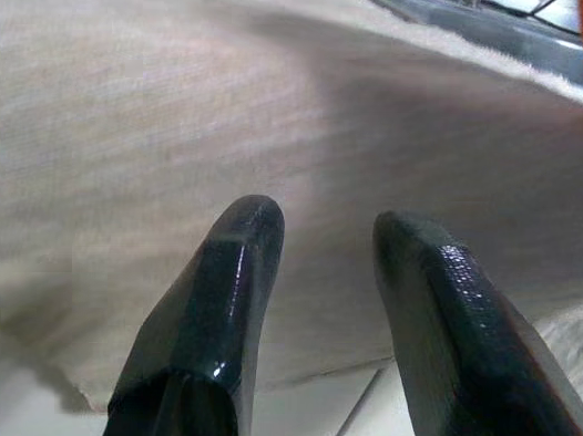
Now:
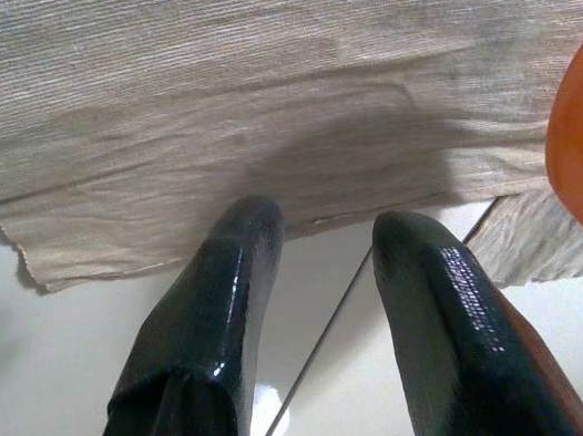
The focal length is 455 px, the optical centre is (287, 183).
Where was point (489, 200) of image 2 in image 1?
hidden
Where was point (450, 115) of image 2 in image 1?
hidden
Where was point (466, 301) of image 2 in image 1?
on the gripper
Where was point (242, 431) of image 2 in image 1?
on the gripper
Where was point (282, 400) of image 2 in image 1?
out of view
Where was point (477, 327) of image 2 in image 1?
on the gripper
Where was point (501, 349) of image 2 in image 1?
on the gripper
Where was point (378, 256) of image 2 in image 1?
on the gripper
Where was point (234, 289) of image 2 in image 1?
on the gripper
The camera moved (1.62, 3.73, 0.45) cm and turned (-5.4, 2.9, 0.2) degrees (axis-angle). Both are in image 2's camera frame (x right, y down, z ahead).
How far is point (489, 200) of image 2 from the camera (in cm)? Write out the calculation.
Same point in image 1: hidden, so can't triangulate
Estimated depth ~ 32.0 cm
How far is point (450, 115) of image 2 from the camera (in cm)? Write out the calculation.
Same point in image 1: hidden, so can't triangulate
Estimated depth ~ 23.3 cm
